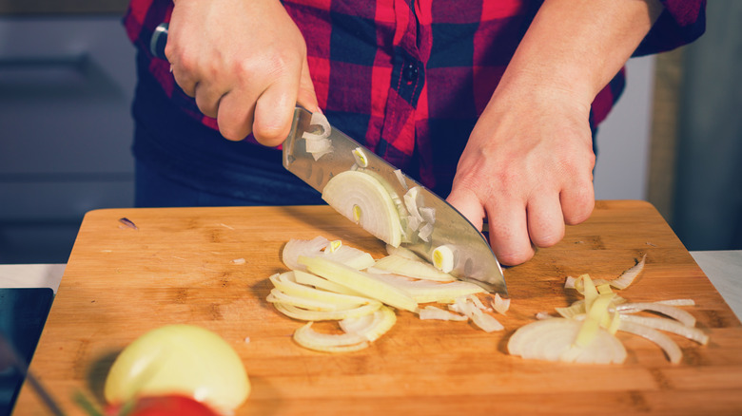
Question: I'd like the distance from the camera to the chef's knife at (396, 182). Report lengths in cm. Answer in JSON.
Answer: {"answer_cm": 64.6}

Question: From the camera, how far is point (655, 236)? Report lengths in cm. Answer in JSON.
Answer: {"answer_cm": 69.0}

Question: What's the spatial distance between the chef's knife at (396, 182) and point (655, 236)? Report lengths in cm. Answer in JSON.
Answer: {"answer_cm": 20.5}

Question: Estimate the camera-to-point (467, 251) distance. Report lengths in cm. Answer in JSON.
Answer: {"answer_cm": 62.4}

